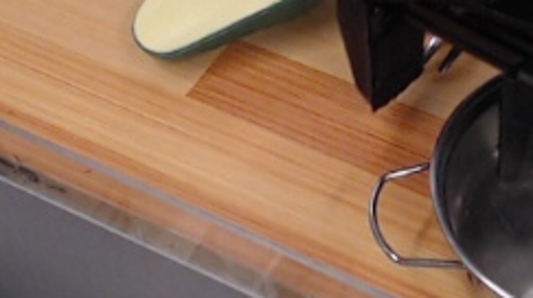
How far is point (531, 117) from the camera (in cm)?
37.8
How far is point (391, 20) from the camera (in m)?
0.417
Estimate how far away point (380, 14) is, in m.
0.406
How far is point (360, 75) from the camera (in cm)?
42.6
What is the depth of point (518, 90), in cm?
37.5
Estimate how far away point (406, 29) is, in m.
0.427
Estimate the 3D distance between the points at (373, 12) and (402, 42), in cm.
2.7
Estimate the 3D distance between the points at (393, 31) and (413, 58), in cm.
2.1
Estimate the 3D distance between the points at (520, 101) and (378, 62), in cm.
6.1
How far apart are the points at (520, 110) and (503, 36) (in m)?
0.023
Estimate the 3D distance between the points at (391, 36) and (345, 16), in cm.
1.8
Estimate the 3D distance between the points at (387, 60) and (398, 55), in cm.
0.6
